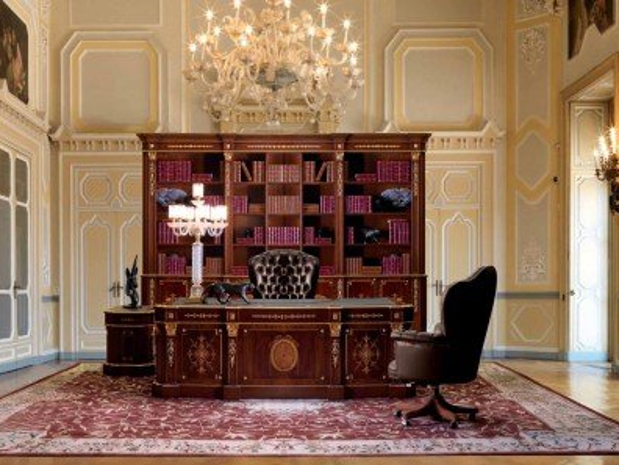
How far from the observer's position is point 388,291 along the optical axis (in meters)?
10.8

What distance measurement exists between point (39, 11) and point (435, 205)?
6.00 meters

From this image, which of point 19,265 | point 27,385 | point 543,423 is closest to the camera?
point 543,423

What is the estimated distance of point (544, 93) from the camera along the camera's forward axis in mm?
11637

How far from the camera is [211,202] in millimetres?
10843

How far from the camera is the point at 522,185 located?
11.8 metres

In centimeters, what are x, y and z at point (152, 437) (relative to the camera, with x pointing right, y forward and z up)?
(-111, 600, -144)

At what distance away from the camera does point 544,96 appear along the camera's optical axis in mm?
11629

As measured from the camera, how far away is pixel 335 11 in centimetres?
1205

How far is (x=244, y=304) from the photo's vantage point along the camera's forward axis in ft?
25.1

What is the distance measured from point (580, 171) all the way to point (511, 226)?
1.25m

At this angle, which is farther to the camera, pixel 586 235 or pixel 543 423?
pixel 586 235

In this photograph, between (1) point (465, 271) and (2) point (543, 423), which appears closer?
(2) point (543, 423)

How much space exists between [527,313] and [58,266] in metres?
6.50

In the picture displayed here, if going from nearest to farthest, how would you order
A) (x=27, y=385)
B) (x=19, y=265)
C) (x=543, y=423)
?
(x=543, y=423) → (x=27, y=385) → (x=19, y=265)

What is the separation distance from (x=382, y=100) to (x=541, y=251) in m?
3.00

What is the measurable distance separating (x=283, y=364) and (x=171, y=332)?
3.44ft

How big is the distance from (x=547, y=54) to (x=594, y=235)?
2.51m

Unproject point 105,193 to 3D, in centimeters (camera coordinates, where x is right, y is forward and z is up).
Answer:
(-285, 1187, 55)

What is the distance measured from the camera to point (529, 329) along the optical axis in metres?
11.8

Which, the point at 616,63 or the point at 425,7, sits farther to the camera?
the point at 425,7

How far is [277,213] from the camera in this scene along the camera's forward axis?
10.8m

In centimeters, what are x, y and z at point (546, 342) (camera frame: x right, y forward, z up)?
(320, 1165, -148)
